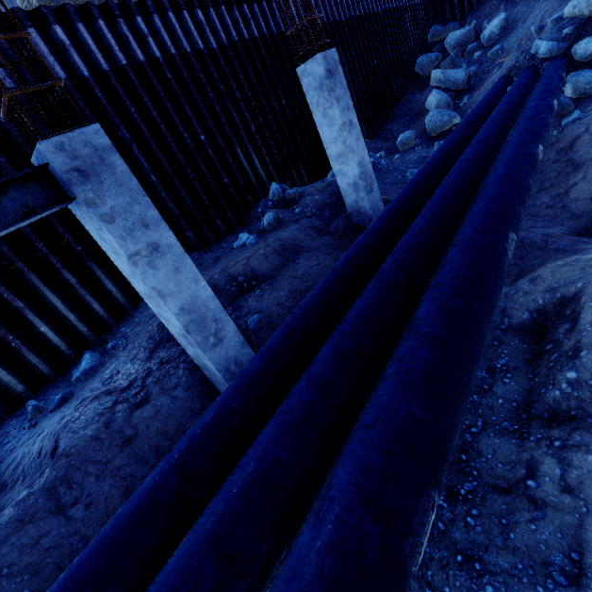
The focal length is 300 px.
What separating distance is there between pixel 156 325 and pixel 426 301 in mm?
5173

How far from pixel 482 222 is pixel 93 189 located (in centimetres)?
449

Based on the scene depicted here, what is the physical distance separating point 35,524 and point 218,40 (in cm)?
1192

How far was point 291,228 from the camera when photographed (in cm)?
765

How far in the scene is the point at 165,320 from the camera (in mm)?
4103

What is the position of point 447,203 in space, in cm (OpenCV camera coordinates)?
(241, -148, 481)

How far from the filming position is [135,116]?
7403mm

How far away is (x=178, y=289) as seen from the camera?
3767 mm

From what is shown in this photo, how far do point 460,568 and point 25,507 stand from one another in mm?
5275

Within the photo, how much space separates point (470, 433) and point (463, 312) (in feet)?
6.26

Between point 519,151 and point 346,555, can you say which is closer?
point 346,555

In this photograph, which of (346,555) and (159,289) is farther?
(159,289)

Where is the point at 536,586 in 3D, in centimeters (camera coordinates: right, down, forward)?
(197, 238, 249)

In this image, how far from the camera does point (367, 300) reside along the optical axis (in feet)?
11.5

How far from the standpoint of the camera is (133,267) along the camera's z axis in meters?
3.45

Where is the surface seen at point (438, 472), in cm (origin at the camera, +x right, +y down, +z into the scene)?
(95, 117, 201)

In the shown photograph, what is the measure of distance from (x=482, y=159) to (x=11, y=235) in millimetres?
9429

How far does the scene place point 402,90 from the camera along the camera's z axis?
17518 millimetres

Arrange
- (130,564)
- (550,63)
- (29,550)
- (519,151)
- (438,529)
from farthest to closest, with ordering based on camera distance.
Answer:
1. (550,63)
2. (519,151)
3. (29,550)
4. (438,529)
5. (130,564)

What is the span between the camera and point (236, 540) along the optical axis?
201 cm

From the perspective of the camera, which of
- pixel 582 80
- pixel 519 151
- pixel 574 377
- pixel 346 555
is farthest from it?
pixel 582 80

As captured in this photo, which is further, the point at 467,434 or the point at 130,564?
the point at 467,434

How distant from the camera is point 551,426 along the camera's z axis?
3398 mm
